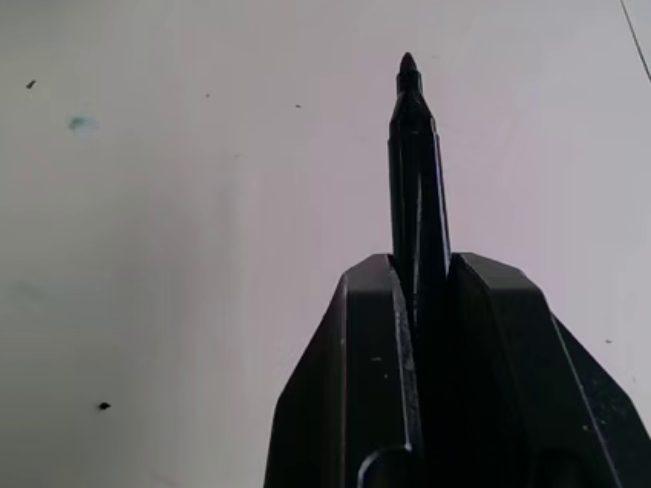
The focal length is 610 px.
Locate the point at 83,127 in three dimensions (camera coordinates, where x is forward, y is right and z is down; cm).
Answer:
(13.4, -5.3, -2.6)

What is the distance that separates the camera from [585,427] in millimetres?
59

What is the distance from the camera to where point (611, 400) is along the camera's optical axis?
63 mm

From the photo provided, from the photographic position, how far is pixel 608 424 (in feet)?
0.20

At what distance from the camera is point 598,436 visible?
58mm

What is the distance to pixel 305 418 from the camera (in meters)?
0.06

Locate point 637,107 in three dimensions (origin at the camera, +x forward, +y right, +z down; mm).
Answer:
(222, 117, -51)

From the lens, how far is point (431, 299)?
8.5 cm

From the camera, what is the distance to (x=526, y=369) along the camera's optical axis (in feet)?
0.20

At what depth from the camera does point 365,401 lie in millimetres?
60

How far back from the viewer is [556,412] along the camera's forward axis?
59mm

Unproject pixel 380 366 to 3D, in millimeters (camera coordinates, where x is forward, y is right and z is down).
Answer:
(63, 6, 13)
